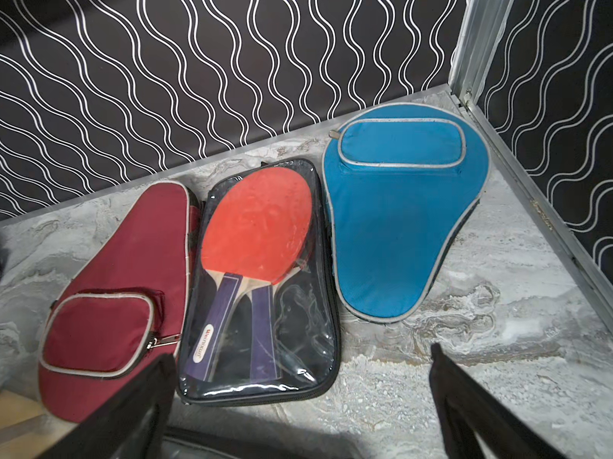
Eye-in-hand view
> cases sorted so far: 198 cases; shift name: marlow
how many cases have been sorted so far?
198 cases have been sorted so far.
> What is the distance between the teal cover @ (395,222) and the point at (446,292), measured point to point in centimetres? No need to be exact.
9 centimetres
> For the teal cover @ (395,222) and the point at (469,48), whose distance to the camera is larger?
the point at (469,48)
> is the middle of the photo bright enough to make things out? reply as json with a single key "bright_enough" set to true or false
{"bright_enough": true}
> What's the length of the vector from the point at (467,399) to the point at (571,198) in centimetres? No need to be exact.
33 centimetres
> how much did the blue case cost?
can't tell from the photo
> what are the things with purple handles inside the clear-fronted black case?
table tennis paddles
